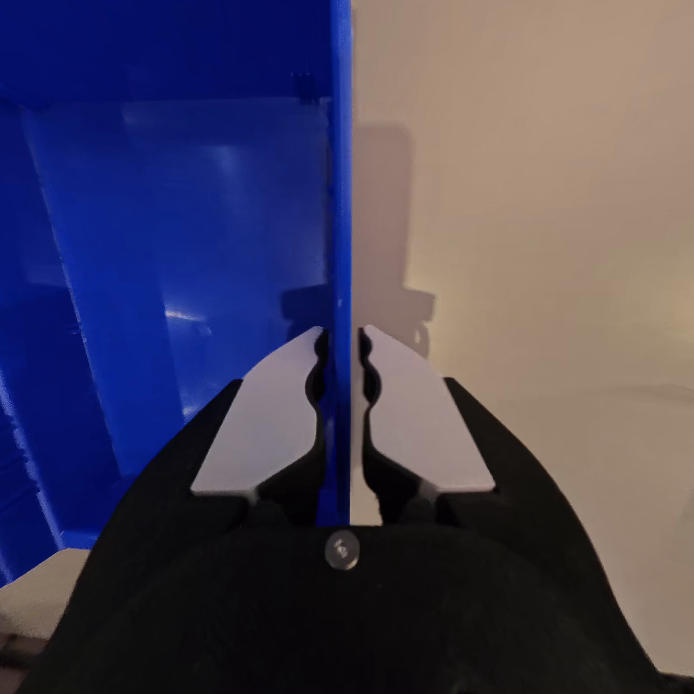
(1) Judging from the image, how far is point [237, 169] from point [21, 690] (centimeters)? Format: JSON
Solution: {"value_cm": 19.7}
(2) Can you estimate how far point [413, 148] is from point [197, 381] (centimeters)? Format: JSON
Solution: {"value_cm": 20.5}
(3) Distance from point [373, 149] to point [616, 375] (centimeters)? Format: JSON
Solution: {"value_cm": 20.8}
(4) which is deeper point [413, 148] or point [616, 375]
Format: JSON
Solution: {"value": "point [616, 375]"}
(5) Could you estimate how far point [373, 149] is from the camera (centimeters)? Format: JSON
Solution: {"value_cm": 16.3}
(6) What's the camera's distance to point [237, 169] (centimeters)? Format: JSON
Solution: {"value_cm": 16.8}
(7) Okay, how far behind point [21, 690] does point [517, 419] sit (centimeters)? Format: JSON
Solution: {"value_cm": 16.5}
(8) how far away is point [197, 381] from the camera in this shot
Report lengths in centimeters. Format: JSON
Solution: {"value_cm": 21.2}
